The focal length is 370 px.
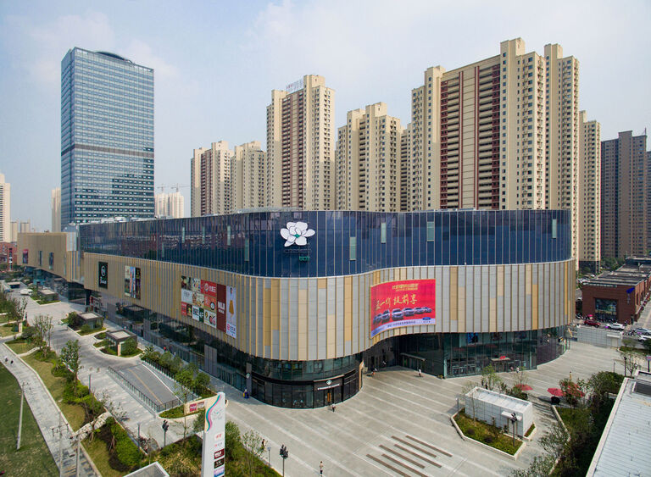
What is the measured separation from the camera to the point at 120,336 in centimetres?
6328

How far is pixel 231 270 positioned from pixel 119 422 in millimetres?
19995

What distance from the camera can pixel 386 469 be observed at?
30719mm

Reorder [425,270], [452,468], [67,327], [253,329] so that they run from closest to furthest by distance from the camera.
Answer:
1. [452,468]
2. [253,329]
3. [425,270]
4. [67,327]

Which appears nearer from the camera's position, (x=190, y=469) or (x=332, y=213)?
(x=190, y=469)

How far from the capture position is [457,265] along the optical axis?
49625 mm

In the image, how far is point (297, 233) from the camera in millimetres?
40625

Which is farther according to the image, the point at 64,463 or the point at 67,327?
the point at 67,327

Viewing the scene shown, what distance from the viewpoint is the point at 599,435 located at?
32.7 m

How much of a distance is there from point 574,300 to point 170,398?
58884mm

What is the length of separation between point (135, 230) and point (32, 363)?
87.5 ft

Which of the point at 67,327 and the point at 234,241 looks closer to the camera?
the point at 234,241

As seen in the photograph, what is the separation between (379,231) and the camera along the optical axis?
46594mm

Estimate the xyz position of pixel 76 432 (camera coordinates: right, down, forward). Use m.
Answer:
(-26.29, 20.51, 38.78)

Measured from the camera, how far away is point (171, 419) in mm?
40438

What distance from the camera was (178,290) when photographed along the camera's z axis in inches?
2244

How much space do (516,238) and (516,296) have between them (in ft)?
26.1

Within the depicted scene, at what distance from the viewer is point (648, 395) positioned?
36000mm

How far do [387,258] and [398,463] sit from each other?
2333 cm

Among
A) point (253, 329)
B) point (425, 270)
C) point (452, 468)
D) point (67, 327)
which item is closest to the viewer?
point (452, 468)

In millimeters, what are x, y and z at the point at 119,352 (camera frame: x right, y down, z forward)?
(-34552, 19014, 61438)

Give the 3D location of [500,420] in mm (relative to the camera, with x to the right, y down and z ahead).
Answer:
(17483, 18202, 36656)

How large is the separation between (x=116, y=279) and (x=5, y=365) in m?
22.7
